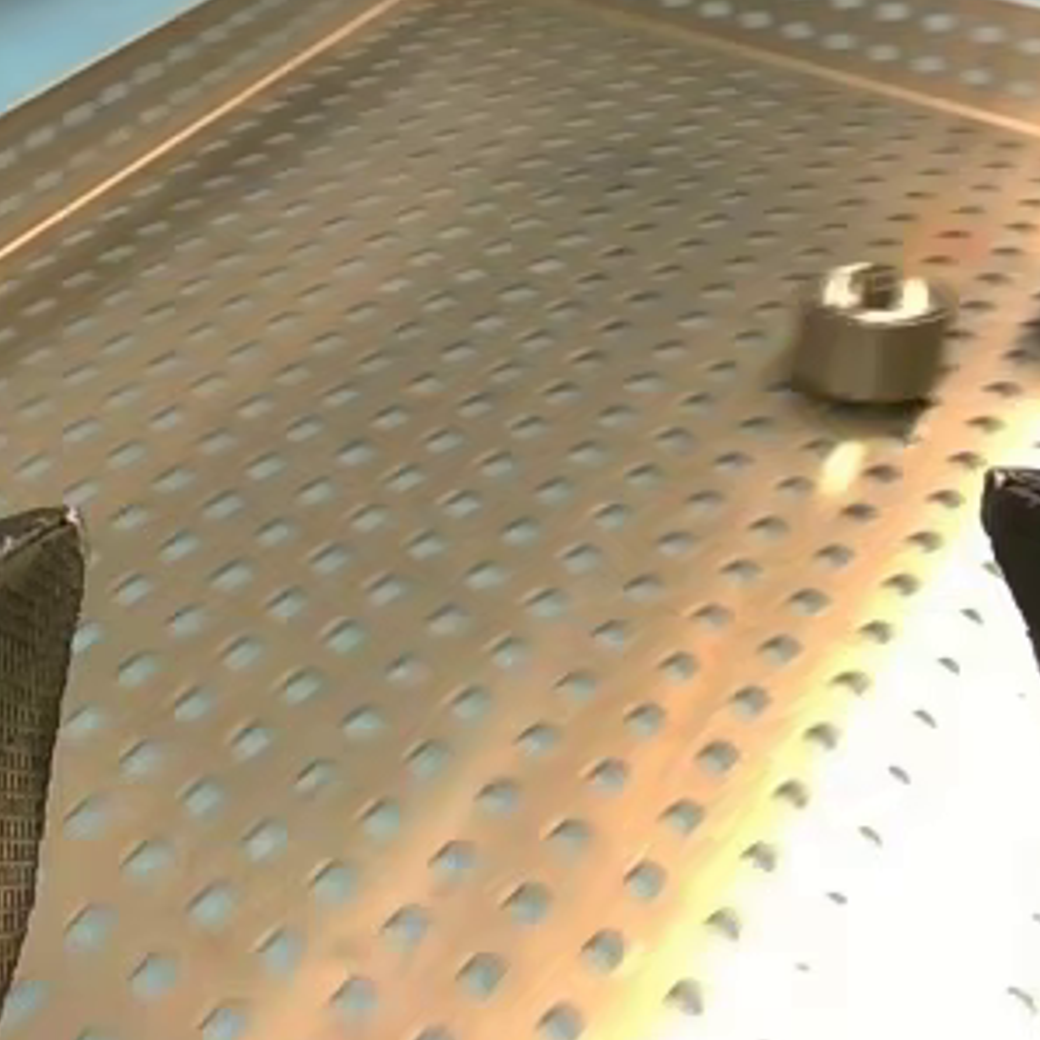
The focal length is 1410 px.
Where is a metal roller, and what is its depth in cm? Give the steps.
Pixel: (870, 344)
Opposite edges: (801, 321), (939, 349)
Span in pixels = sqrt((939 - 801)**2 + (349 - 321)**2) = 141 px
Physical span ~ 3.2 cm
Depth = focal length * physical span / span in pixels = 1410 * 3.2 / 141 = 32.0 cm
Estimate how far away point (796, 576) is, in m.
0.303
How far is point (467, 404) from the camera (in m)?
0.352
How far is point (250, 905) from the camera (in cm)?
24.7
